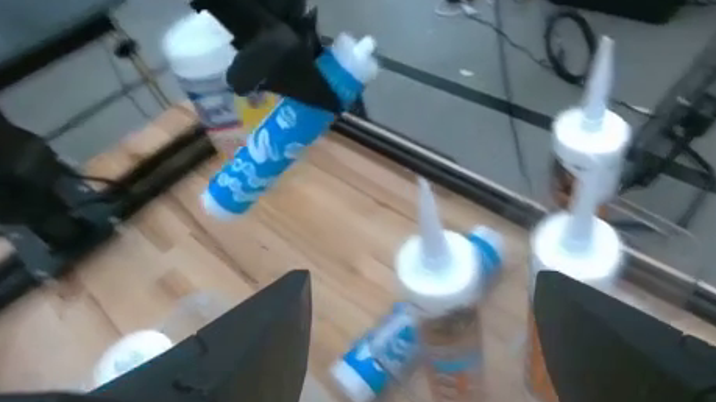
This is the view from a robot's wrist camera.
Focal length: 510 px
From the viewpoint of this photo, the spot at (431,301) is 29 centimeters away.
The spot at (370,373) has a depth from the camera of 45 centimeters.
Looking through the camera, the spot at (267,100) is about 63 centimeters away.
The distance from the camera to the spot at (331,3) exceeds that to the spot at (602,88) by 254 centimeters.
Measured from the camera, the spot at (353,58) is 44 centimeters away.
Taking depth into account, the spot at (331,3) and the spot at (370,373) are 273 centimeters apart.
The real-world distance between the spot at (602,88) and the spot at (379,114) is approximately 181 centimeters.
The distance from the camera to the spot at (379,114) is 211 centimeters.
